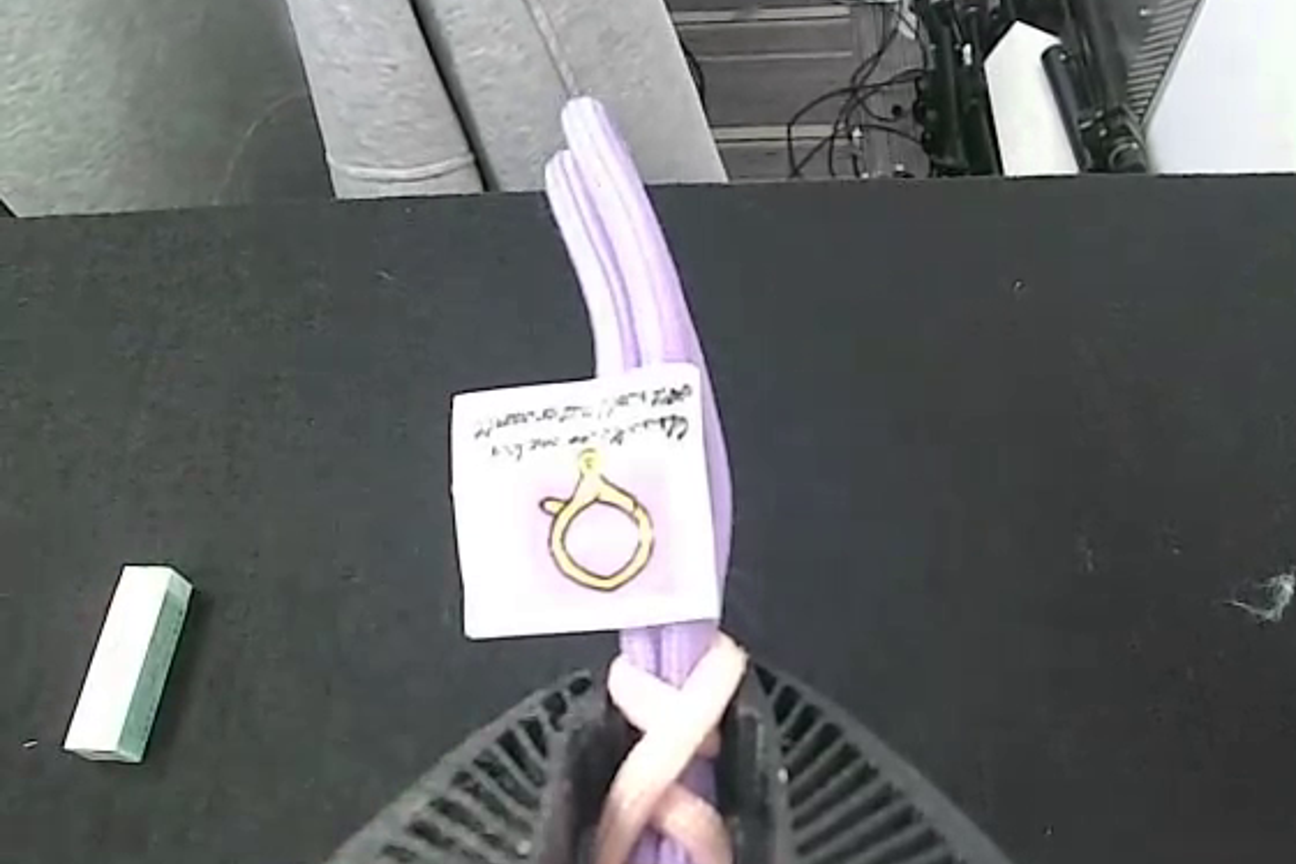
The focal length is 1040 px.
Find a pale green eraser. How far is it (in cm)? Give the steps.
Position in the image: (128, 657)
Opposite edges: (101, 758), (163, 567)
Apparent size = sqrt((163 - 101)^2 + (758 - 567)^2) = 201 px
True size: about 6.2 cm
Depth = focal length * true size / apparent size = 1040 * 6.2 / 201 = 32.1 cm
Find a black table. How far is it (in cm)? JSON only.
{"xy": [1110, 430], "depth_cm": 36.1}
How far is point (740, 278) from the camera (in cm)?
39.3
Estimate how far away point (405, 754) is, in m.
0.33
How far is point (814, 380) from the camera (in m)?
0.38
